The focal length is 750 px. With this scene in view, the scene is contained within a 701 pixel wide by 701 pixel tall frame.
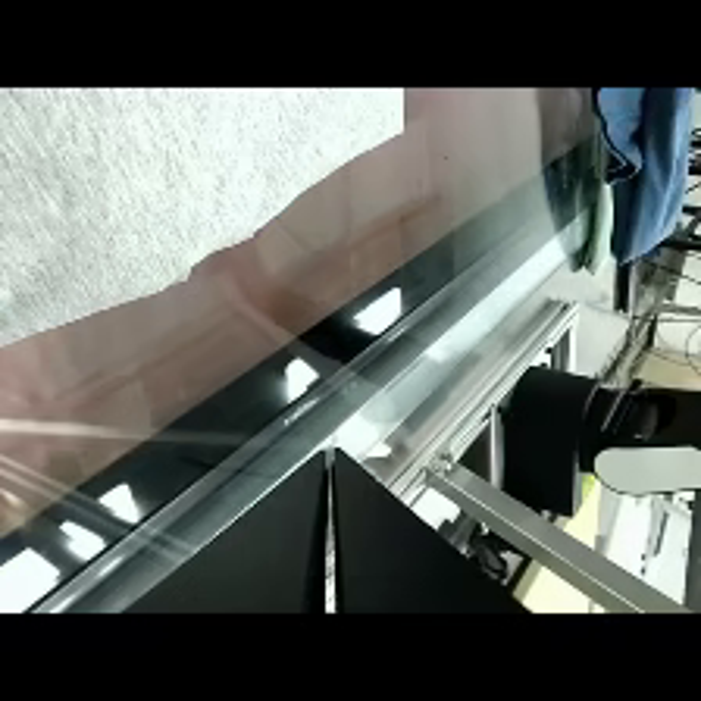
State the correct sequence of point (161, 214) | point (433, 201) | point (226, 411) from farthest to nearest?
point (433, 201)
point (226, 411)
point (161, 214)

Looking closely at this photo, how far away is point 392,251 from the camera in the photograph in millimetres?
551

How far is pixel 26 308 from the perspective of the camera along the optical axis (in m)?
0.301

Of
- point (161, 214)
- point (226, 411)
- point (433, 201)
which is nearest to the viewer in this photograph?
point (161, 214)

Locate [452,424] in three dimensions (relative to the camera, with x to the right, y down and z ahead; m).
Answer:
(0.109, 0.053, 0.652)

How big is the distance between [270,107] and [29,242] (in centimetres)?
14.5

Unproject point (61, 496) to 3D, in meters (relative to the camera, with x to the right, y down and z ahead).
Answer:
(-0.047, 0.024, 0.134)

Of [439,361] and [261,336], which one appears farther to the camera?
[439,361]

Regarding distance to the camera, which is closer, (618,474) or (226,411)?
(226,411)

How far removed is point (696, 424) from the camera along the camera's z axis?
2.113 ft

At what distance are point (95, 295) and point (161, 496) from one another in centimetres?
12.8

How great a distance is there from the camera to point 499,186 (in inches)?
26.65

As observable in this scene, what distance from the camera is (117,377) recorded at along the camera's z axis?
362 millimetres

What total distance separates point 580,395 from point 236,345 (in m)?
0.390

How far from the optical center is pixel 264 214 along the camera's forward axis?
1.314 feet

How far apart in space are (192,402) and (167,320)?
5.3 cm

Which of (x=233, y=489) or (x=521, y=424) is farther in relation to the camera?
(x=521, y=424)

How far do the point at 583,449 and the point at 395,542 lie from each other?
0.614 m

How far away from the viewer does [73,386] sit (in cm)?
34.2

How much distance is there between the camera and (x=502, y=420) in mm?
711

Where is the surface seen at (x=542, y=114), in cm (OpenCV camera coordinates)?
(20.6, -23.7, 71.5)

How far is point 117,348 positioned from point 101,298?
3.3 centimetres

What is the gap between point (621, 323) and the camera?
113.7cm
